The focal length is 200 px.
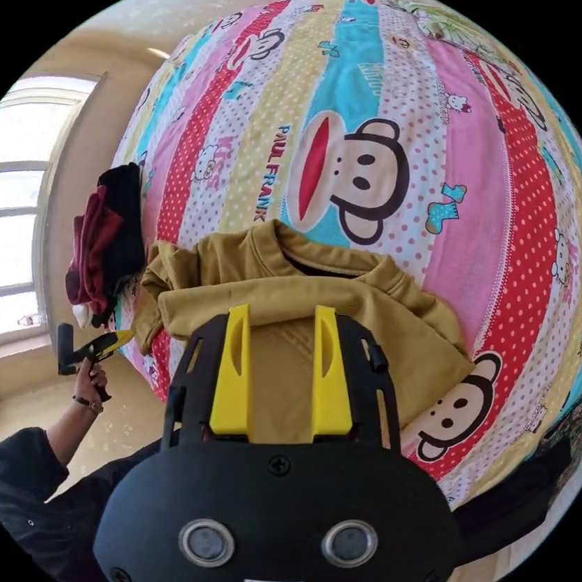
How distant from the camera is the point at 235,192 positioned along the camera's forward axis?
276mm

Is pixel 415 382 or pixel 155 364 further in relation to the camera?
pixel 155 364

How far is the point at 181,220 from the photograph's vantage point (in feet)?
1.065

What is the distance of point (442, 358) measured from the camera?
168mm

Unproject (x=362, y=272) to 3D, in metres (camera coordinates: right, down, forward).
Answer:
(0.082, -0.022, 0.217)

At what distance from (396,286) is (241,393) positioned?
18.8 centimetres

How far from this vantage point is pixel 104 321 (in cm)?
51.5

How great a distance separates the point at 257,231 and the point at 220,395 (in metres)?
0.208

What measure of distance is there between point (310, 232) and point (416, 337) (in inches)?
6.87

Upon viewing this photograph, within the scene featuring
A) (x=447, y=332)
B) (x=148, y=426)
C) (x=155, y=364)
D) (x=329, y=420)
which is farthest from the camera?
(x=148, y=426)

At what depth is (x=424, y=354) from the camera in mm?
177

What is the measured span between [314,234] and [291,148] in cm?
13.2

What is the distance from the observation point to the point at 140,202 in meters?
0.394

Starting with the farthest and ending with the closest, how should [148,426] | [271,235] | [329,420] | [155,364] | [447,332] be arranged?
[148,426], [155,364], [271,235], [447,332], [329,420]

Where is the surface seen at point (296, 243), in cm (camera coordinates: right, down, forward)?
(0.7, -6.0, 24.3)

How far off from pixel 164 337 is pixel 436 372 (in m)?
0.489

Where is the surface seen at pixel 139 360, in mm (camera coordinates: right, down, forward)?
(-434, 187, 429)

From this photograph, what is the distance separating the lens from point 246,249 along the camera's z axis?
248mm

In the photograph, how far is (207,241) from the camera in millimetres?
270

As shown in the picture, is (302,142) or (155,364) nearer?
(302,142)

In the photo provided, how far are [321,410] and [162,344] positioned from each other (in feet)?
1.459

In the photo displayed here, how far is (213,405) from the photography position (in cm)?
5.9

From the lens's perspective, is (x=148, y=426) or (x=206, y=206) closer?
(x=206, y=206)
